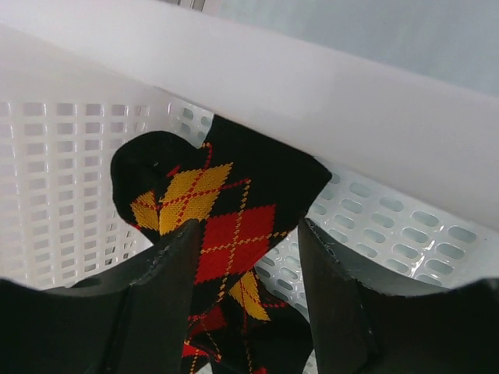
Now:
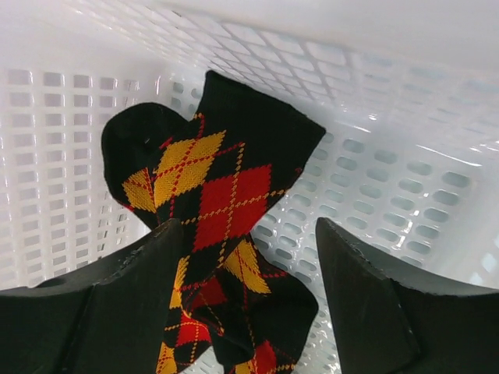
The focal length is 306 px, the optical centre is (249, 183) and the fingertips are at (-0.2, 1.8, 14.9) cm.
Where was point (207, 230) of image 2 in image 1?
[209, 263]
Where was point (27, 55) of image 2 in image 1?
[41, 89]
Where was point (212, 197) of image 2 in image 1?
[216, 232]
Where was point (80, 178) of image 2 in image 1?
[90, 199]
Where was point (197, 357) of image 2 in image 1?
[196, 371]
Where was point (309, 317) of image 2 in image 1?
[306, 352]
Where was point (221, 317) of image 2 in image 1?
[219, 343]
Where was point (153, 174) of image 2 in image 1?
[160, 203]
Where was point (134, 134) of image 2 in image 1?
[143, 159]
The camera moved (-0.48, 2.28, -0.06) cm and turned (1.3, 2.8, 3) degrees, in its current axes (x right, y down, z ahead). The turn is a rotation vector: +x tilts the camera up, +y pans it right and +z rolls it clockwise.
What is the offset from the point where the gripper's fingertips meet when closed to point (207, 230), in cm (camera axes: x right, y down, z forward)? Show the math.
Same point in image 1: (209, 263)
Lens distortion: small
Without the rotation = (209, 263) rotated by (-1.3, -2.8, -3) degrees = (198, 273)
Parallax in y = 273 - 230 = 43 px
Pixels from centre = 273 - 183 = 90 px
Depth = (focal length * move down - pixels from centre * move ahead) / parallax = (306 * 2.28 - 90 * (-0.06)) / 43 = (697.68 - (-5.4)) / 43 = 703.08 / 43 = 16.4 cm
Right of the camera = (x - centre x) * depth / focal length = (207 - 249) * 16.4 / 306 = -2.3 cm
Down from the camera = (y - centre y) * depth / focal length = (230 - 183) * 16.4 / 306 = 2.5 cm
From the fingertips = (right, down, depth) - fingertips = (-2.3, 2.5, 16.4) - (-0.2, 1.8, 14.9) = (-2.1, 0.7, 1.5) cm
Would closing now pinch that exact spot? maybe
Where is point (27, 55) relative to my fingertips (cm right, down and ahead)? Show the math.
Same point in image 1: (41, 89)
Lens distortion: small
Without the rotation = (41, 89) rotated by (-1.3, -2.8, -3) degrees = (15, 105)
Parallax in y = 105 - 55 = 50 px
Pixels from centre = 105 - 183 = -78 px
Depth = (focal length * move down - pixels from centre * move ahead) / parallax = (306 * 2.28 - (-78) * (-0.06)) / 50 = (697.68 - 4.68) / 50 = 693 / 50 = 13.9 cm
Right of the camera = (x - centre x) * depth / focal length = (27 - 249) * 13.9 / 306 = -10.1 cm
Down from the camera = (y - centre y) * depth / focal length = (55 - 183) * 13.9 / 306 = -5.8 cm
From the fingertips = (right, down, depth) - fingertips = (-10.1, -5.8, 13.9) - (-0.2, 1.8, 14.9) = (-9.9, -7.6, -1.0) cm
Would closing now pinch that exact spot? no
